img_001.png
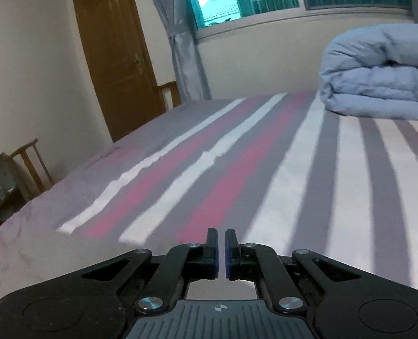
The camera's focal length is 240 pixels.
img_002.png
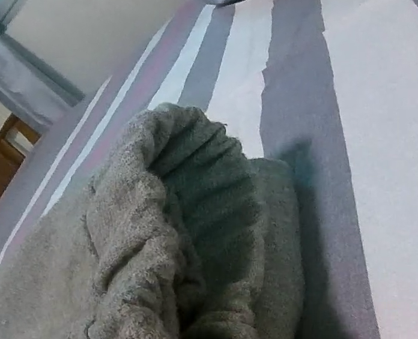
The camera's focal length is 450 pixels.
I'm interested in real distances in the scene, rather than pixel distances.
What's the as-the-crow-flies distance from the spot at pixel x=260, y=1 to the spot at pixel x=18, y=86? Approximately 128.0 cm.
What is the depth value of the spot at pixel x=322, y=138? Approximately 19.3 cm.
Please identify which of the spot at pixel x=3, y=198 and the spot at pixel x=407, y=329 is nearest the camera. The spot at pixel x=407, y=329.
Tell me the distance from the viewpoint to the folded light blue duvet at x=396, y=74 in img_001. Approximately 44.8 cm.
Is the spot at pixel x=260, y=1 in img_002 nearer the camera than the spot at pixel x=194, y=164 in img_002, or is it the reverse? The spot at pixel x=194, y=164 in img_002.
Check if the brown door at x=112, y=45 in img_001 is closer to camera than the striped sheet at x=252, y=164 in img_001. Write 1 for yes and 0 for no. 0
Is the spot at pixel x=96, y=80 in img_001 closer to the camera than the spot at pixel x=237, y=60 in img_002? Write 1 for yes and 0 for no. 0
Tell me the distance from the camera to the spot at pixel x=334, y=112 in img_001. Approximately 47.9 cm.
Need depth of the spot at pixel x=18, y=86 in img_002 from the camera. Approximately 148.7 cm.
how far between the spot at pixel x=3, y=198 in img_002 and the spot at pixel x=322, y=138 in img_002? Approximately 97.8 cm.
